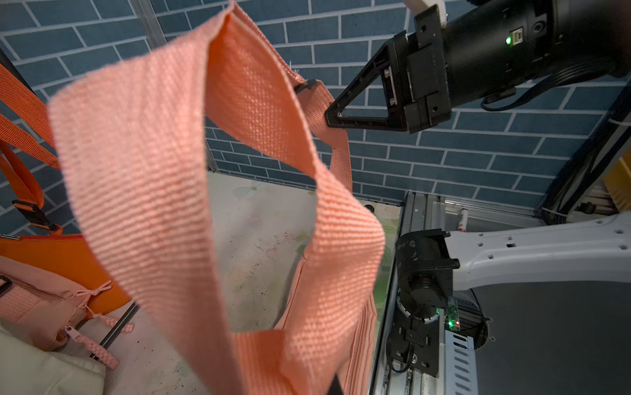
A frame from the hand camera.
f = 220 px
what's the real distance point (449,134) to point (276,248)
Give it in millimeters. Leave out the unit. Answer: 465
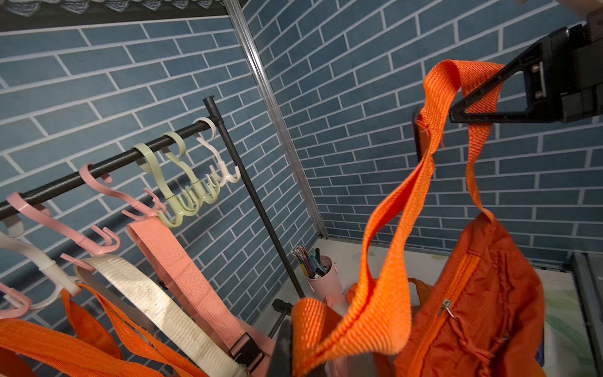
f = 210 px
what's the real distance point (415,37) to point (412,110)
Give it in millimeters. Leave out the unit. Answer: 145
